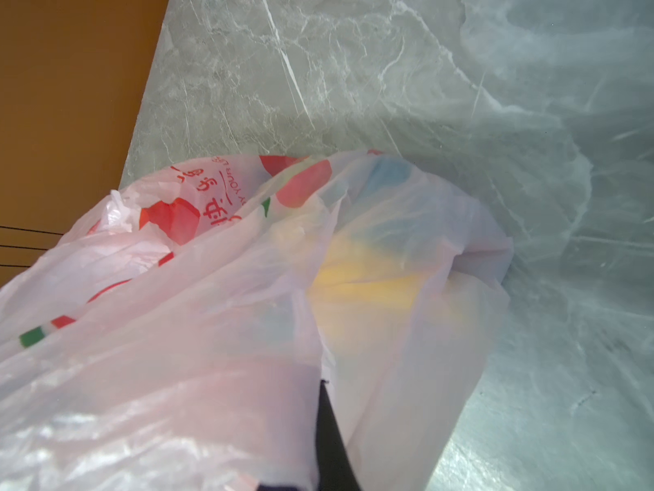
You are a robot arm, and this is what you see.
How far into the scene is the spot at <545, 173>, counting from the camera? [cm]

The spot at <545, 173> sits about 20.0 cm away.

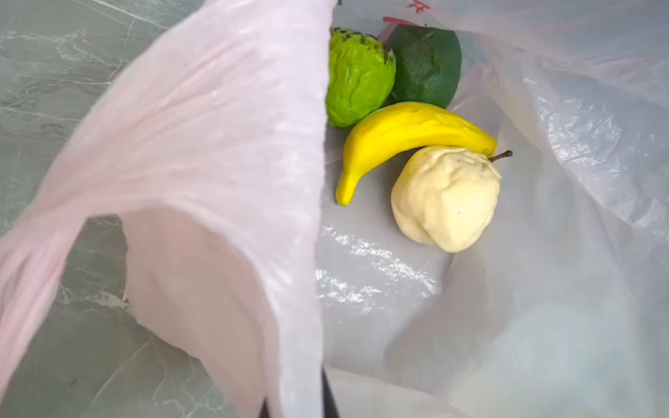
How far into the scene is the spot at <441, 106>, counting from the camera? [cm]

The spot at <441, 106> sits about 33.9 cm away.

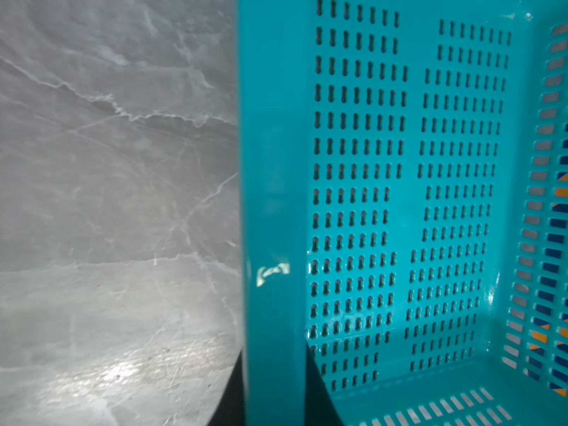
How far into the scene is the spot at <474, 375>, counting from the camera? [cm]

The spot at <474, 375> sits about 20.9 cm away.

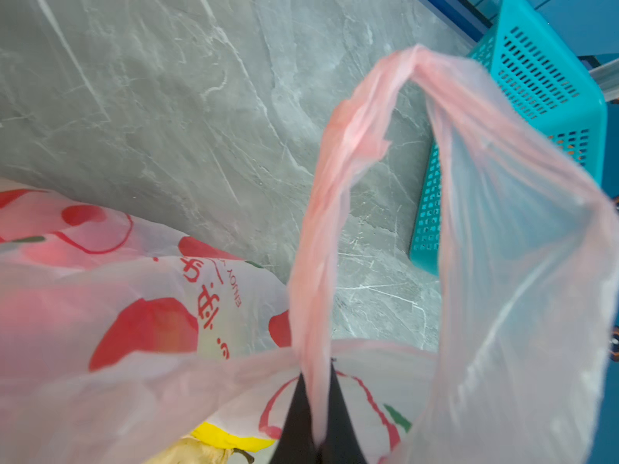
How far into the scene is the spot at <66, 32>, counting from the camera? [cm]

The spot at <66, 32> sits about 22.3 cm away.

